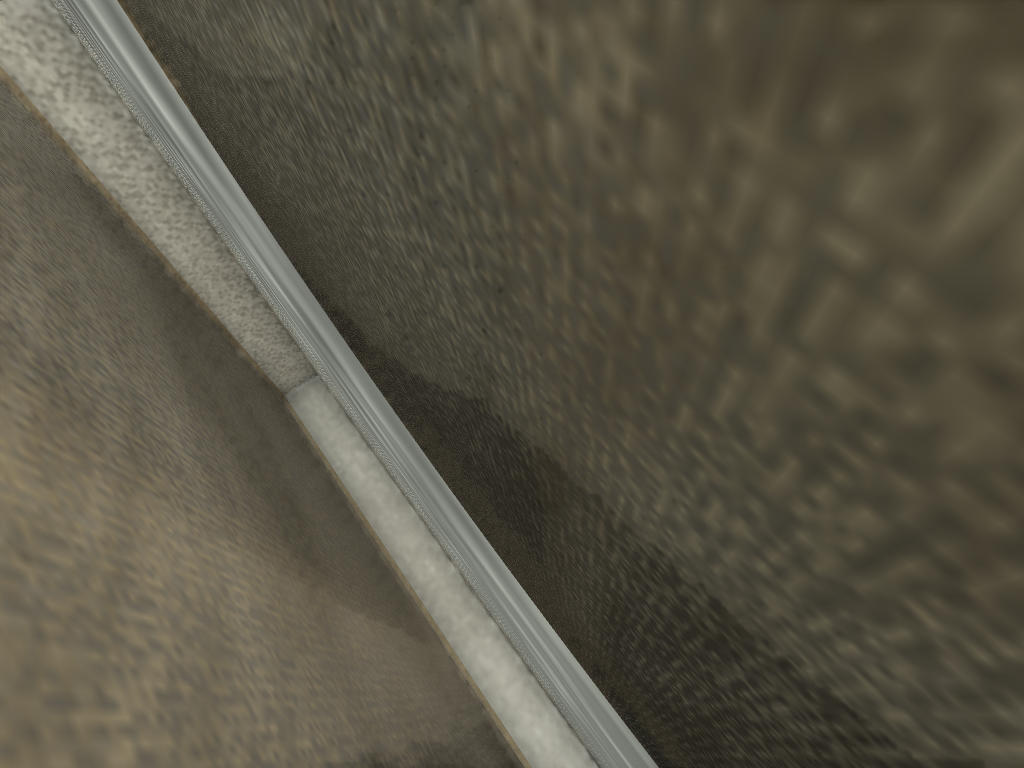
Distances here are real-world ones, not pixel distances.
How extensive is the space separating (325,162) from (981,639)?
344 mm

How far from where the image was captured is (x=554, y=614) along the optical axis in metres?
0.82

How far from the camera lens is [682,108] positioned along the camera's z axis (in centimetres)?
9.7

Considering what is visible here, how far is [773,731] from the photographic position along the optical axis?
26.8cm

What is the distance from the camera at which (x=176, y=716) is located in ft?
0.63

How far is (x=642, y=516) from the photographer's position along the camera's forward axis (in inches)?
9.48

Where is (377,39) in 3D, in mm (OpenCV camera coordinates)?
(-41, -104, 180)

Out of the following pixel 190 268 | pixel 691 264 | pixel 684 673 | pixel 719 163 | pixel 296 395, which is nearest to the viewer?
pixel 719 163

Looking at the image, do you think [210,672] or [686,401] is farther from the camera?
[210,672]

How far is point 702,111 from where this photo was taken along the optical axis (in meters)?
0.09

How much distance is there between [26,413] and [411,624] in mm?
733

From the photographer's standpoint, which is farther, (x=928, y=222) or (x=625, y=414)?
(x=625, y=414)

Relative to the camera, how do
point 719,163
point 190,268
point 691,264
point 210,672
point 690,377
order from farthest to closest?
point 190,268, point 210,672, point 690,377, point 691,264, point 719,163

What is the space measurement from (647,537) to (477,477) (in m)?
0.38

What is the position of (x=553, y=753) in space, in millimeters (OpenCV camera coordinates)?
(71, 629, 1012)

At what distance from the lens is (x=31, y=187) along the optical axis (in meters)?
0.49

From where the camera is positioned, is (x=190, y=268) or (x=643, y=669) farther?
(x=190, y=268)

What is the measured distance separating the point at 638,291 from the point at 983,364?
0.238 ft

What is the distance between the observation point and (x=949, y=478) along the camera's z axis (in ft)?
0.32

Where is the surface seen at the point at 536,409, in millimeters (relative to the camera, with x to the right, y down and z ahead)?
(11, 12, 277)

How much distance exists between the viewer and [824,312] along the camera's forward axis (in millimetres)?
98

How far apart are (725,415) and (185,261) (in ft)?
3.56

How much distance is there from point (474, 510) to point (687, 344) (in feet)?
2.60
